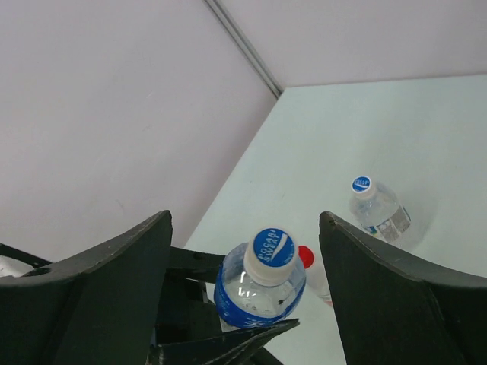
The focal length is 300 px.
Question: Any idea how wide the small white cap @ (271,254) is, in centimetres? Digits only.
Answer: 3.1

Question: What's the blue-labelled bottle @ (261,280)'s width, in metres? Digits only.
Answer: 0.069

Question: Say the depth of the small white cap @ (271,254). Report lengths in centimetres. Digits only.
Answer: 17.9

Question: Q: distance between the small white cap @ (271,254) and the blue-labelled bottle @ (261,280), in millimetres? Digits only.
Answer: 19

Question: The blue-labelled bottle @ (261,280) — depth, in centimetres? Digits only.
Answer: 18.4

